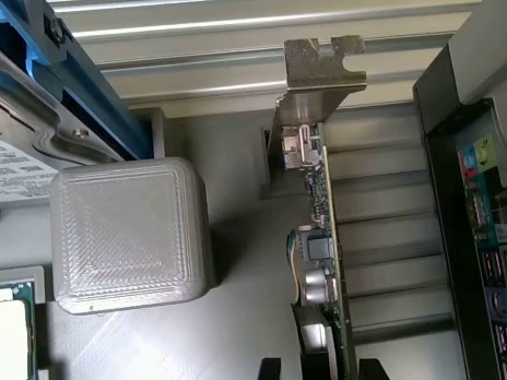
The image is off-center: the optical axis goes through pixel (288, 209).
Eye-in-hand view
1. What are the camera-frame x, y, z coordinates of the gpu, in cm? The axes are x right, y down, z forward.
[1.3, 0.7, 14.1]
